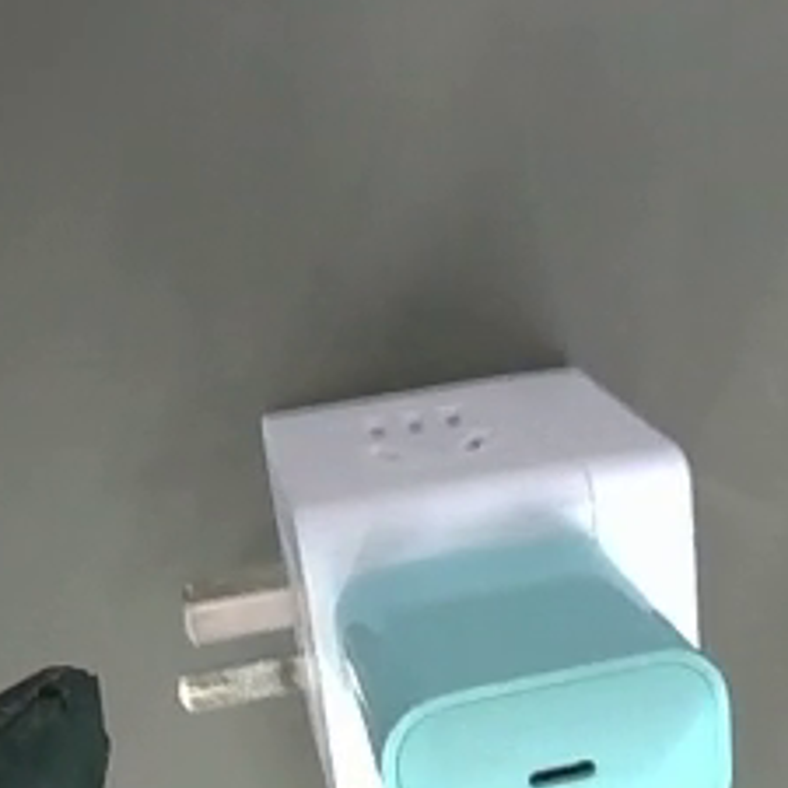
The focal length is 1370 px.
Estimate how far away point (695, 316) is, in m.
0.256
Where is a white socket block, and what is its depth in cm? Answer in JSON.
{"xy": [418, 474], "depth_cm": 19.8}
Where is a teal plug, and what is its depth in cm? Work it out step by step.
Pixel: (548, 726)
Opposite edges: (372, 744), (714, 668)
Apparent span = √((714 - 372)² + (744 - 668)²) = 350 px
Physical span ≈ 4.1 cm
Depth = focal length · physical span / apparent span = 1370 · 4.1 / 350 = 16.0 cm
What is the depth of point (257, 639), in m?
0.258
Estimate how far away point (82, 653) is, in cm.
25.0
